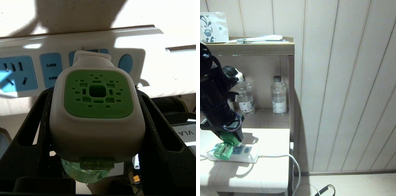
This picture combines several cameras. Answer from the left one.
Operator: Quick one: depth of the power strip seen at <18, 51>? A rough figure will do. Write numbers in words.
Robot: fourteen centimetres
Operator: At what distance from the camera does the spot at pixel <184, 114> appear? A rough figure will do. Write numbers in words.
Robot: forty-nine centimetres
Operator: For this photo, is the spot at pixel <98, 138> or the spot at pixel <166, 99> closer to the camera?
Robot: the spot at pixel <98, 138>
